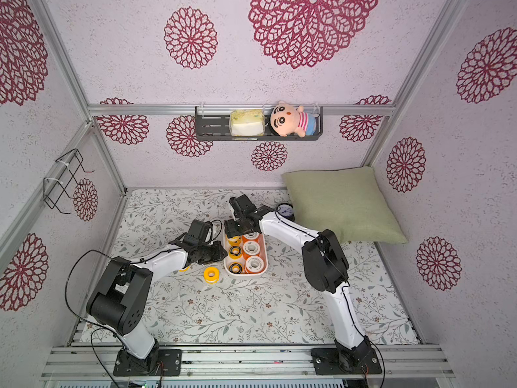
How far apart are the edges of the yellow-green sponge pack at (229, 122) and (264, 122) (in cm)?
12.9
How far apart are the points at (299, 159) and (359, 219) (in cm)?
39.7
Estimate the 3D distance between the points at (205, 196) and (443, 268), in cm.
94.5
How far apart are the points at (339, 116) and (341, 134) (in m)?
0.092
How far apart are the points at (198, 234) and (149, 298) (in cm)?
34.6
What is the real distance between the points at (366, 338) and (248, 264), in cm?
42.2
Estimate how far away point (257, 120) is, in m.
0.919
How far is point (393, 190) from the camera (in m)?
1.006
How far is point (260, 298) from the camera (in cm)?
88.7
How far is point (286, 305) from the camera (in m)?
0.875
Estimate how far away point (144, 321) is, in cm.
83.9
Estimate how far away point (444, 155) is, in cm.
76.9
